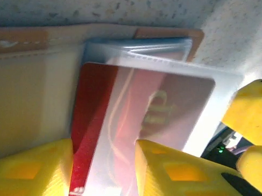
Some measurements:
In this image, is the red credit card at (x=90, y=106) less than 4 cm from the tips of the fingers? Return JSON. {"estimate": true}
